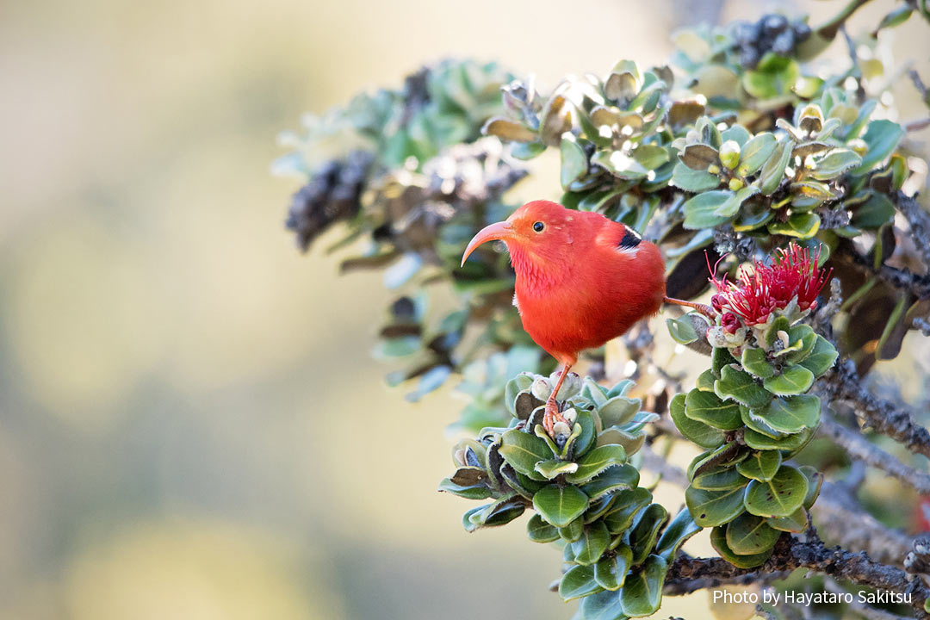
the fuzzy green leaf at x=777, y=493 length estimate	28 mm
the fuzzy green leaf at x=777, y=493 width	17 mm
